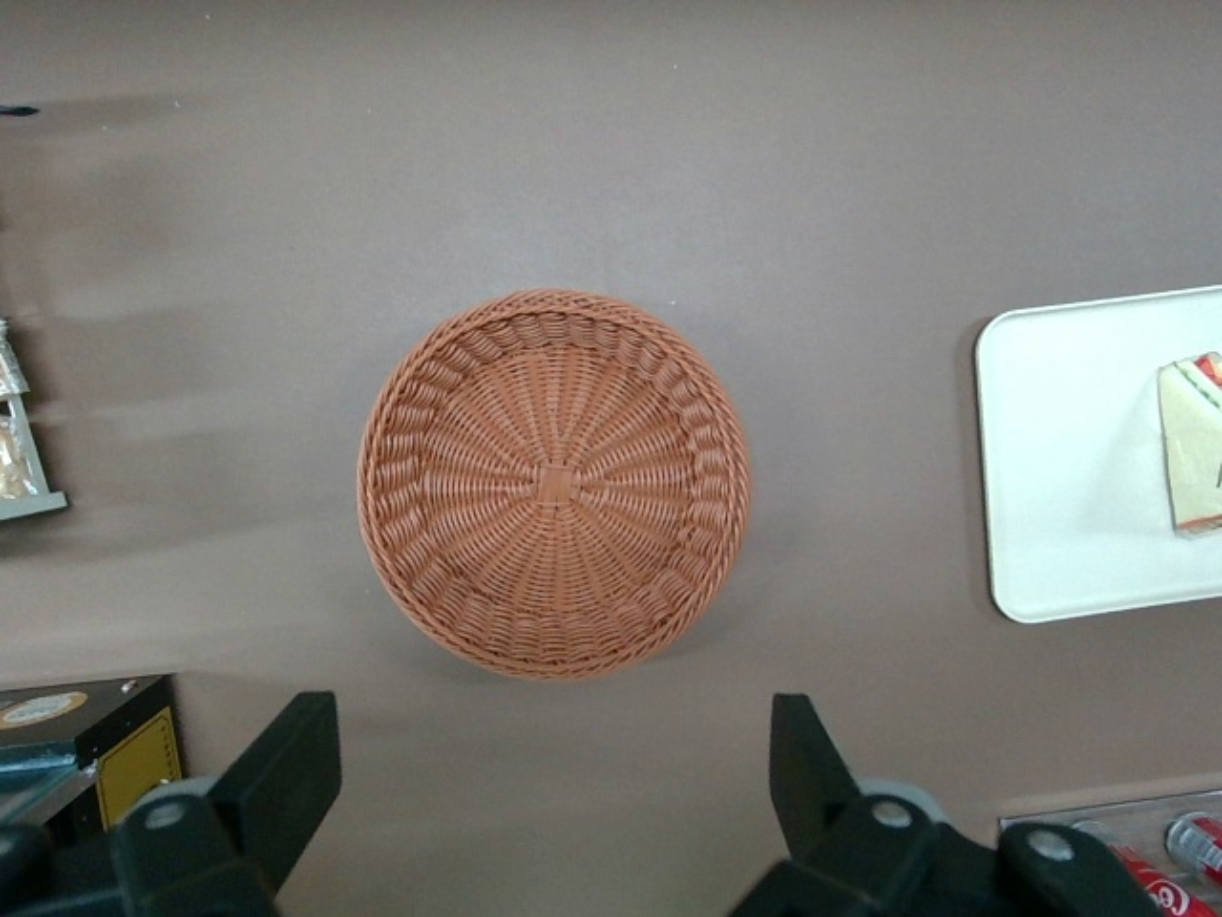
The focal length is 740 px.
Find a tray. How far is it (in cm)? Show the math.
Position in the image: (1070, 461)
Edges: (1096, 303), (1117, 610)
Span in the image = sqrt((1117 - 1096)^2 + (610 - 303)^2) = 308 px
Real span ≈ 26.3 cm
Depth = focal length * real span / span in the image = 740 * 26.3 / 308 = 63.2 cm
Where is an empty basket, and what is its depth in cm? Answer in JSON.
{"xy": [556, 484], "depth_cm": 59.5}
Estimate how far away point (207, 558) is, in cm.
59.7
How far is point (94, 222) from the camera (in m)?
0.569
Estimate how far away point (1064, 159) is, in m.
0.599
